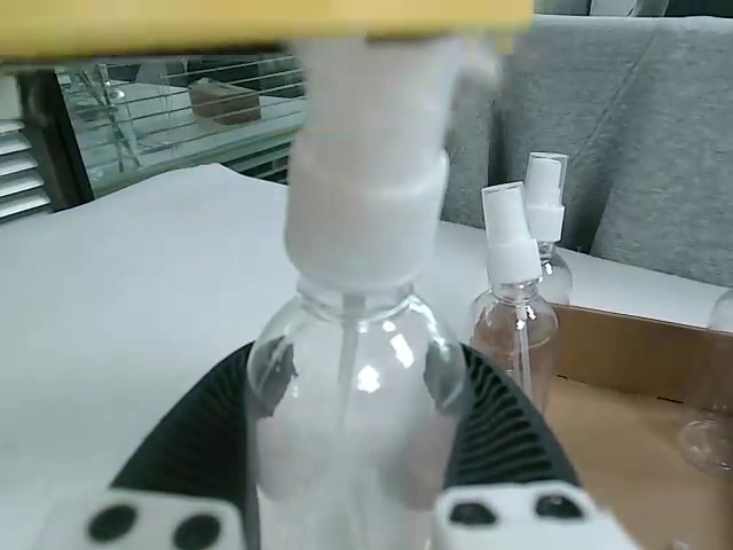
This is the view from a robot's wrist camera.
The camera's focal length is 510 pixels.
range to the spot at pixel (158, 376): 35.6 centimetres
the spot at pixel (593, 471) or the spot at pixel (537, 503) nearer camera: the spot at pixel (537, 503)
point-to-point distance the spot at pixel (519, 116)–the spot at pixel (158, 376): 39.9 centimetres
